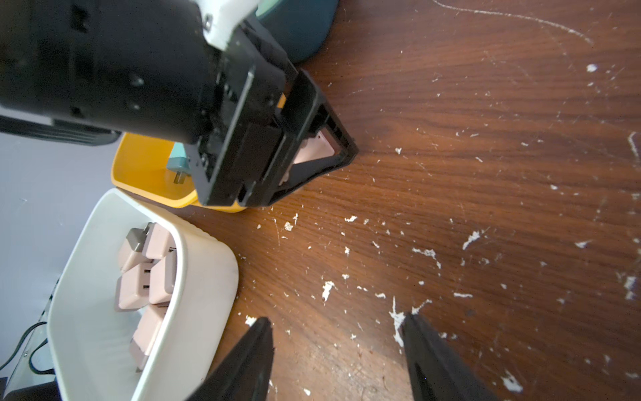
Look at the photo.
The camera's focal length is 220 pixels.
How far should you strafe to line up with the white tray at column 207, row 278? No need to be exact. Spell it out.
Left four inches
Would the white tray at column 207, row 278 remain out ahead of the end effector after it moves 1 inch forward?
Yes
